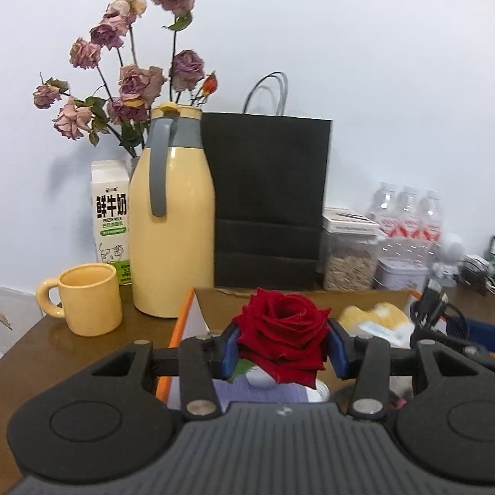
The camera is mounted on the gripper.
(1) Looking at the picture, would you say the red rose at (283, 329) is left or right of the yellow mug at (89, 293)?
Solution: right
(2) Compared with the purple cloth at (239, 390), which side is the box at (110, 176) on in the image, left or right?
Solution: left
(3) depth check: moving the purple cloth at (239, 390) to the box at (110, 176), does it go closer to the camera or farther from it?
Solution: farther
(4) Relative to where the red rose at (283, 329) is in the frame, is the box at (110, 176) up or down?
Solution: up
